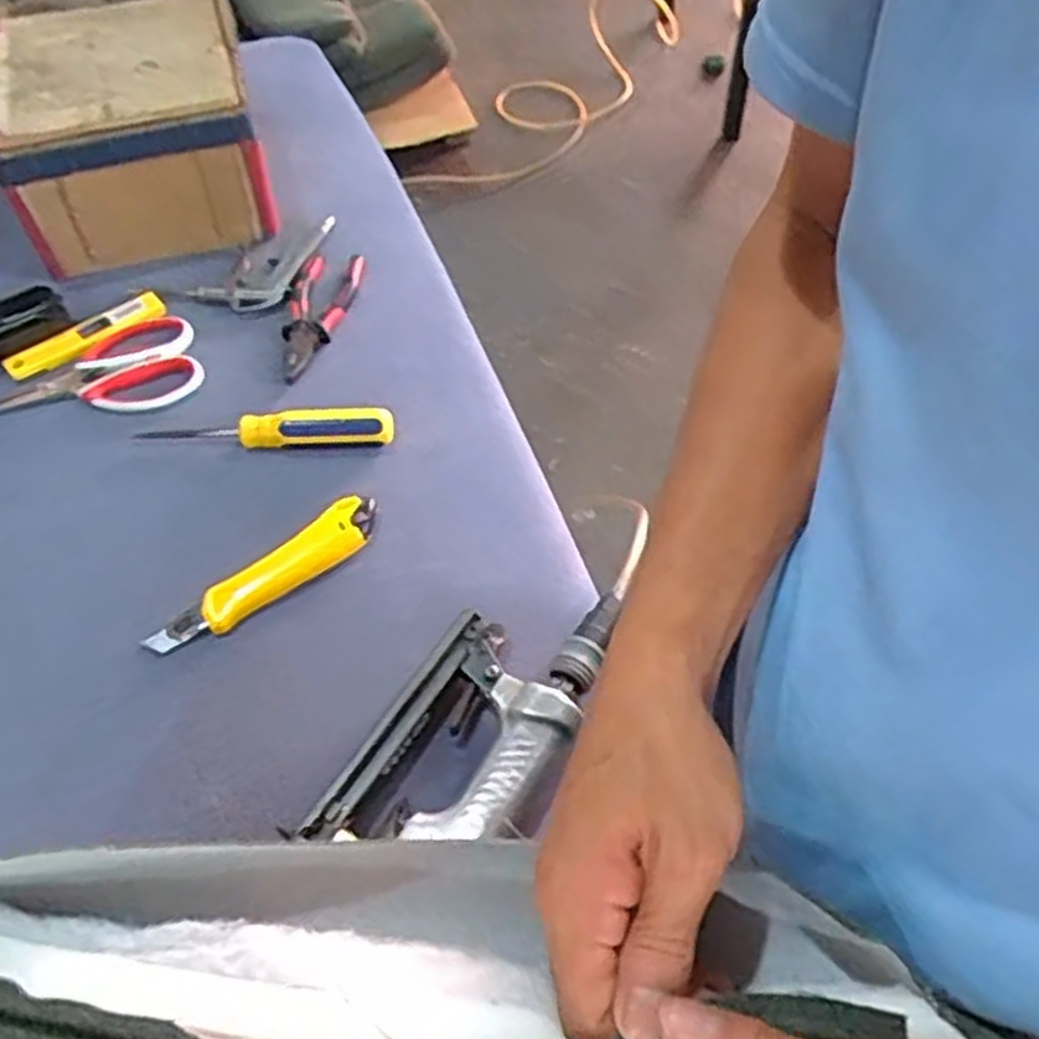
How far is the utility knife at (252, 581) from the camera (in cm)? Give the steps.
Edges: (156, 656), (375, 504)
True span parallel to the image plane ≈ 18.1 cm
Apparent span = sqrt((375 - 156)^2 + (656 - 504)^2) = 267 px
Focal length ≈ 920 px
Distance from the camera = focal length * true span / apparent span = 920 * 18.1 / 267 = 62.4 cm
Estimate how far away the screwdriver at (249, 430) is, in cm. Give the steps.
Edges: (134, 436), (396, 427)
True span parallel to the image plane ≈ 19.7 cm
Apparent span = sqrt((396 - 134)^2 + (436 - 427)^2) = 262 px
Distance from the camera = focal length * true span / apparent span = 920 * 19.7 / 262 = 69.2 cm
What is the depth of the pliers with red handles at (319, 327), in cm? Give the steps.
Edges: (366, 264), (282, 363)
True span parallel to the image plane ≈ 10.9 cm
Apparent span = sqrt((366 - 282)^2 + (363 - 264)^2) = 130 px
Distance from the camera = focal length * true span / apparent span = 920 * 10.9 / 130 = 77.1 cm
